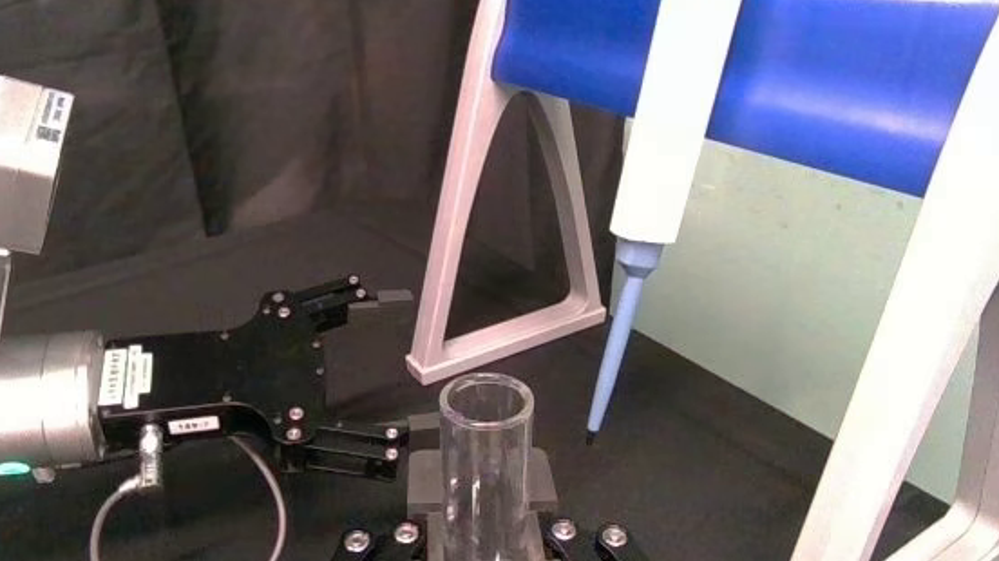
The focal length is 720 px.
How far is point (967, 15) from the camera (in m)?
0.223
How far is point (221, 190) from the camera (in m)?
0.765
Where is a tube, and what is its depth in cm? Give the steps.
Position in the image: (487, 406)
Edges: (446, 495), (525, 495)
Span in the image = 525 - 446 = 79 px
Real span ≈ 1.5 cm
Distance = focal length × real span / span in the image = 720 × 1.5 / 79 = 13.7 cm
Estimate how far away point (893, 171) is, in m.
0.242
